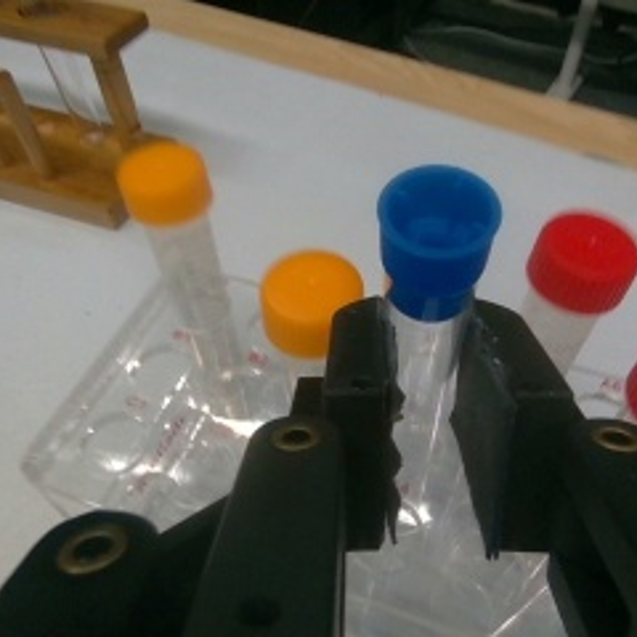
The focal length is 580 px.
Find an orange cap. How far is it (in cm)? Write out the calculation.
Position in the image: (314, 282)
Edge pixels: (276, 343), (333, 254)
Size in pixels = √((333 − 276)² + (343 − 254)²) = 106 px
Actual size ≈ 2.1 cm
Depth = focal length × actual size / size in pixels = 580 × 2.1 / 106 = 11.5 cm
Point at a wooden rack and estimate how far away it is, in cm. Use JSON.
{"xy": [9, 149], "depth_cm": 30.8}
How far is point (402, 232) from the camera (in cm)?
7.4
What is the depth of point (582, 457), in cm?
6.7
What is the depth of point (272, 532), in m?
0.055
